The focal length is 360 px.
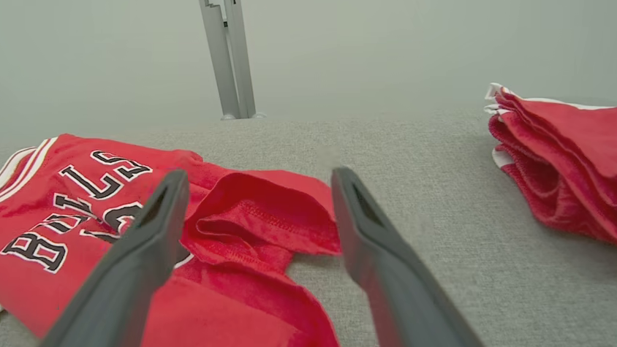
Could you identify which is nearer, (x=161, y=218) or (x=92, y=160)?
(x=161, y=218)

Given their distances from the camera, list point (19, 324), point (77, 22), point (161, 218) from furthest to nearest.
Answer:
point (77, 22)
point (19, 324)
point (161, 218)

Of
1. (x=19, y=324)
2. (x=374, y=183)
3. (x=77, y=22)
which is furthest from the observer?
(x=77, y=22)

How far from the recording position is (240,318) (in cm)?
18.7

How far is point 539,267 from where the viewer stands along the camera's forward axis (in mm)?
245

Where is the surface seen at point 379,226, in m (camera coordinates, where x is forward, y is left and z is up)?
(0.087, -0.016, -0.012)

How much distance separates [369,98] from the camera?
74.8cm

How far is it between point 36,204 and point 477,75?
73.9 centimetres

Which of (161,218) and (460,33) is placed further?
(460,33)

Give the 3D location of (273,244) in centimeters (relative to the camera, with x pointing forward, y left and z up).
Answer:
(24.0, 2.3, -4.7)

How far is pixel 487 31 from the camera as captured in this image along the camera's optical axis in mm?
683

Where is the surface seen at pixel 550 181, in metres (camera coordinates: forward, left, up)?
(0.279, -0.165, -0.005)

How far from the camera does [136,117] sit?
765 millimetres

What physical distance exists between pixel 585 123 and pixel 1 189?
53.0 cm

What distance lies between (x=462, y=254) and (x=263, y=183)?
0.443 ft

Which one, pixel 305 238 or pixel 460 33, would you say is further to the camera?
pixel 460 33

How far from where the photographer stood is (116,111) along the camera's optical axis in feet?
2.48

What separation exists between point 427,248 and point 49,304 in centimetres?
24.3

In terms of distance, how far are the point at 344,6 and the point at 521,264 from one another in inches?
21.23

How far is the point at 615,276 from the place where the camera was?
0.786 ft

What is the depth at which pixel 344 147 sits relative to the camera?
36.9 cm

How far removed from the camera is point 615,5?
66.4cm

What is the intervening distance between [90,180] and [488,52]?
70.0 centimetres
